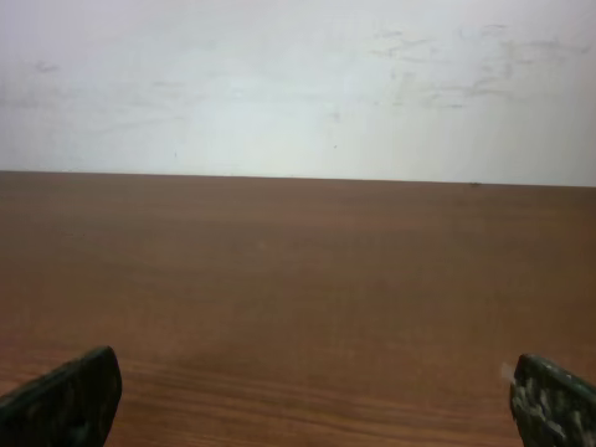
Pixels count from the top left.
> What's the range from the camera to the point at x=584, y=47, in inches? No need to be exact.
About 19 in
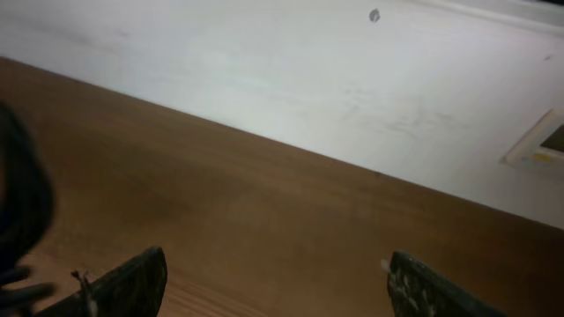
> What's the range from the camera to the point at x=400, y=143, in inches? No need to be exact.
About 25 in
